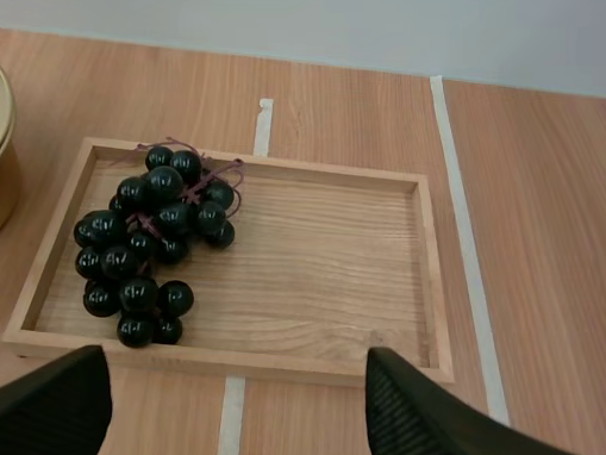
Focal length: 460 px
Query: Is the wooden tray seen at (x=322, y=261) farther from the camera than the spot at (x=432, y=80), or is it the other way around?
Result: The spot at (x=432, y=80).
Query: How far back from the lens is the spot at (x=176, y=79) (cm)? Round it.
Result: 42 cm.
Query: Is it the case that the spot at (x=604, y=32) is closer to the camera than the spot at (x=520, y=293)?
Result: Nope.
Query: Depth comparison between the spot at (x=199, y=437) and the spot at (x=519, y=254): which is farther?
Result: The spot at (x=519, y=254).
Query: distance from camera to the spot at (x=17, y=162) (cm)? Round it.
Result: 32 cm.
